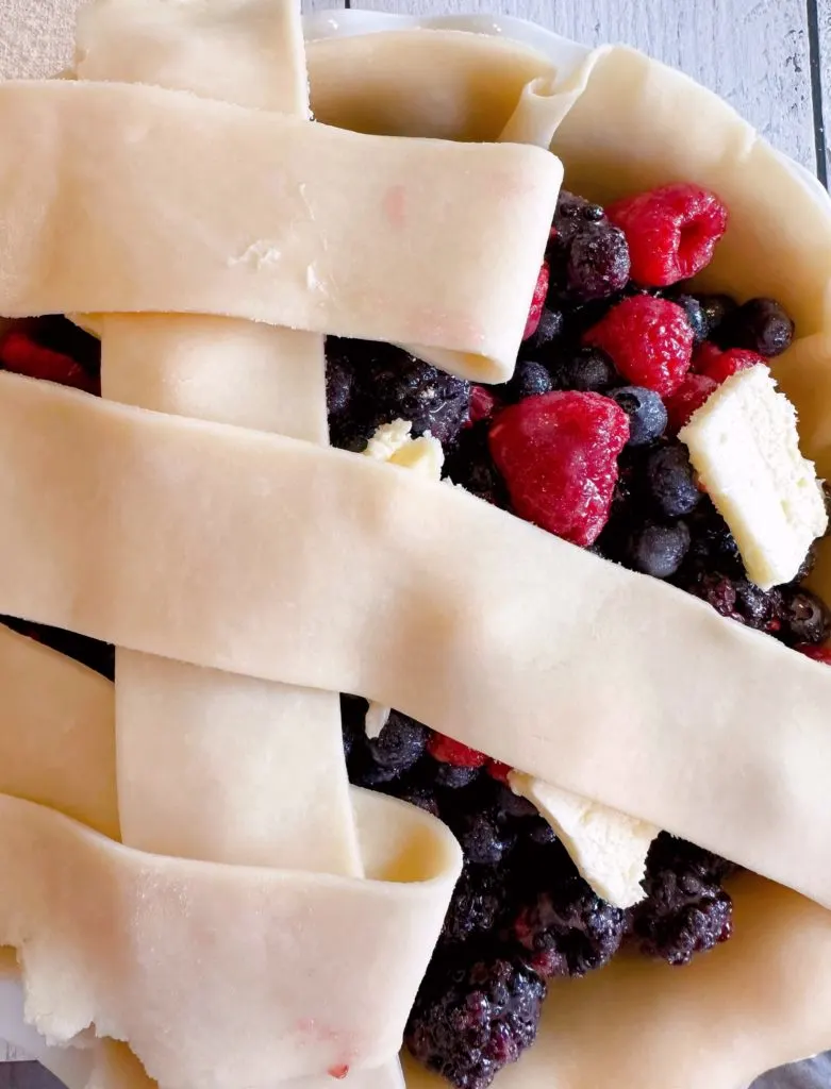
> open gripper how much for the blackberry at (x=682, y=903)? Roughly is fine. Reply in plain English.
I'd put it at 2 centimeters.
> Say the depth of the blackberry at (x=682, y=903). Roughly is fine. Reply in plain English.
Looks like 25 centimeters.
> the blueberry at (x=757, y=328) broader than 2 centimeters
No.
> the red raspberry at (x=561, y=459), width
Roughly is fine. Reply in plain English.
About 2 centimeters across.
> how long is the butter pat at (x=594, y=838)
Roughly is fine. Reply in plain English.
Around 3 centimeters, longest side.
